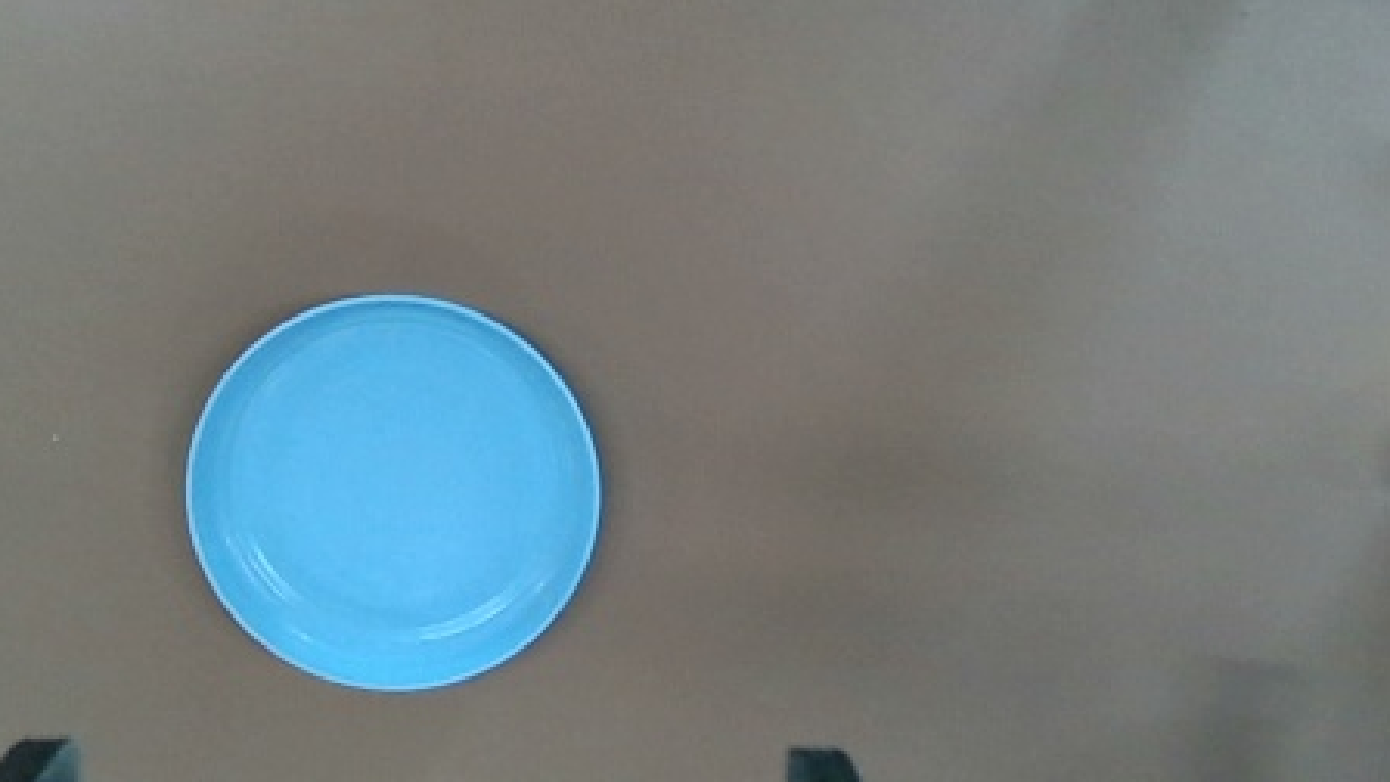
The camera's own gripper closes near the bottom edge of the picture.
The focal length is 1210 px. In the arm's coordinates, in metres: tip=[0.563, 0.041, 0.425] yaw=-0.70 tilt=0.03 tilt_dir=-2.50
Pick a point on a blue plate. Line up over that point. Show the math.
Blue plate: at (395, 491)
Going straight down, the gripper lands at: (498, 335)
Offset right in the picture ≈ -0.053 m
Offset up in the picture ≈ -0.080 m
Picture right, in the arm's axes = (cos(yaw), sin(yaw)) = (cos(-0.70), sin(-0.70)) = (0.765, -0.644)
Picture up, in the arm's axes = (-sin(yaw), cos(yaw)) = (0.644, 0.765)
Move = offset right × picture right + offset up × picture up = -0.053 × (0.765, -0.644) + (-0.080) × (0.644, 0.765) = (-0.092, -0.027) m
Goal = tip + move = (0.563, 0.041) + (-0.092, -0.027) = (0.471, 0.014) m
Distance to move = √((-0.092)² + (-0.027)²) = 0.096 m
Lined up before the move (within 0.02 m)? 0.096 ≥ 0.02, so no
